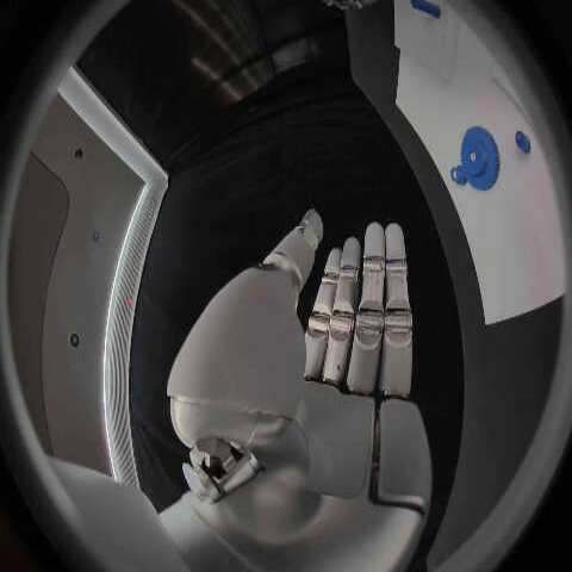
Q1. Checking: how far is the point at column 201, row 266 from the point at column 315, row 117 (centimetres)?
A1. 96.2 cm.

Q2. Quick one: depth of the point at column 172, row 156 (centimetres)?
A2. 110.6 cm.

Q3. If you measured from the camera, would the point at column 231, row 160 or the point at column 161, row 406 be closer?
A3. The point at column 161, row 406.

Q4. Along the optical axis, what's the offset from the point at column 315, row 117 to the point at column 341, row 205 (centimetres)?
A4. -14.6 cm.

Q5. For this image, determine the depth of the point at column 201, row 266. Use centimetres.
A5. 80.2 cm.

